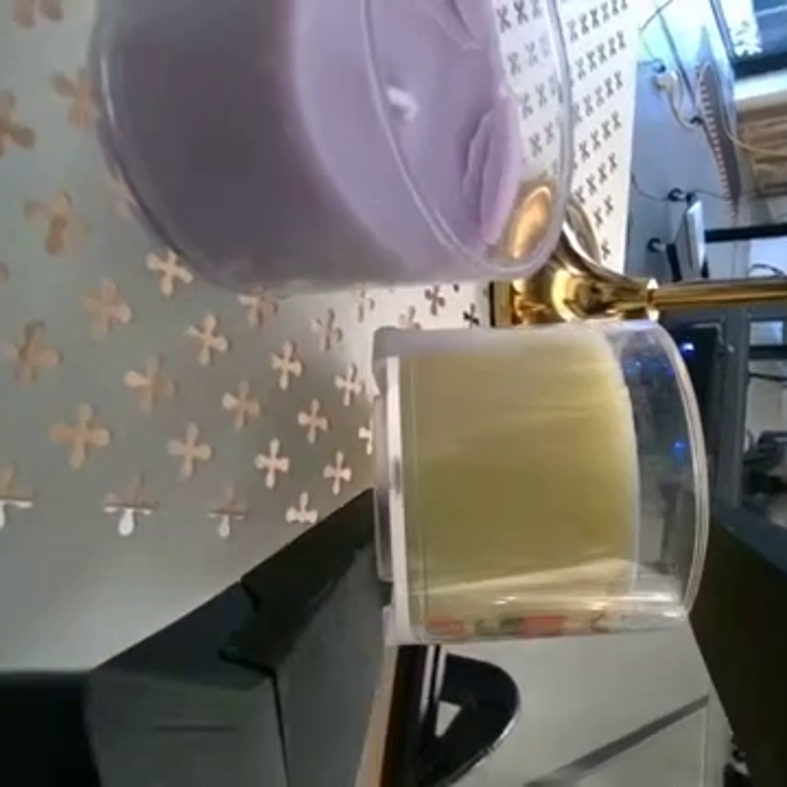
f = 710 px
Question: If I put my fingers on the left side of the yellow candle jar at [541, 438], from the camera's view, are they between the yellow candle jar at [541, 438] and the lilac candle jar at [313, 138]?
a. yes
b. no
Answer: a

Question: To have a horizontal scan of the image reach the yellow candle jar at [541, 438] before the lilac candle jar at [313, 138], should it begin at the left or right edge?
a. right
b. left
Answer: a

